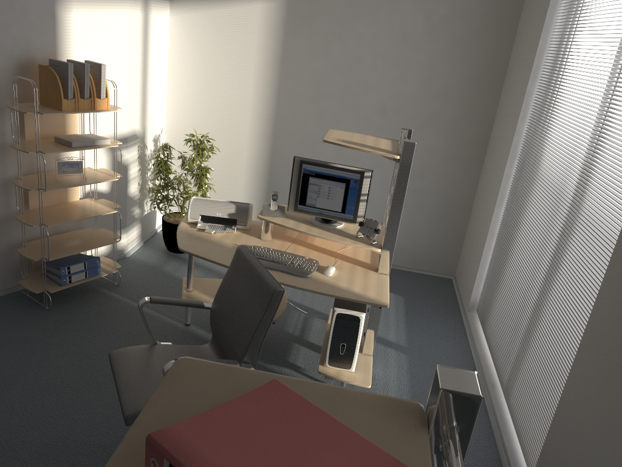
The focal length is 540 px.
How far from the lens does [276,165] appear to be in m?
5.15

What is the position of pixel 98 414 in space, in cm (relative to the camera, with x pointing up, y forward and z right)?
(-98, 292, -115)

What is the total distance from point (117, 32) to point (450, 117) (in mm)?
2833

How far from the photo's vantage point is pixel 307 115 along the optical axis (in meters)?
4.95

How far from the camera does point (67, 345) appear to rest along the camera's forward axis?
11.3ft

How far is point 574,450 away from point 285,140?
11.8ft

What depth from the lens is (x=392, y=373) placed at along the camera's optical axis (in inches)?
143

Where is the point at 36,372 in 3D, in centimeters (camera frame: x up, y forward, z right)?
(-82, 317, -161)

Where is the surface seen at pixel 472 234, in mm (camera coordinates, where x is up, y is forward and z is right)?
(-8, 4849, 1452)

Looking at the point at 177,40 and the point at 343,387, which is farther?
the point at 177,40

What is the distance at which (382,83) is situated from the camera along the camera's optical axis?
4765 mm

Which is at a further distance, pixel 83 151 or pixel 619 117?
pixel 83 151

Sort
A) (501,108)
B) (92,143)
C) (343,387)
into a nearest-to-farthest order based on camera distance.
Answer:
(343,387)
(92,143)
(501,108)

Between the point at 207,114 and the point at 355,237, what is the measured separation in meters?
2.36

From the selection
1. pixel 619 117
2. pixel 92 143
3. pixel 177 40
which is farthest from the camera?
pixel 177 40

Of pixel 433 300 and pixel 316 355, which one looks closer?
pixel 316 355

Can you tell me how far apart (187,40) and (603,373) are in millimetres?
4245

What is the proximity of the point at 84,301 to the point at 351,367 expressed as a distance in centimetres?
205

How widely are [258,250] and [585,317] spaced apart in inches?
72.6

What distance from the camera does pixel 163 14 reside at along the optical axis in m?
4.70

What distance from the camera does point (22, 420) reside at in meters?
2.80

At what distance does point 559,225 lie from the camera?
3.01m

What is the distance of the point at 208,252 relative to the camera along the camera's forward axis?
130 inches
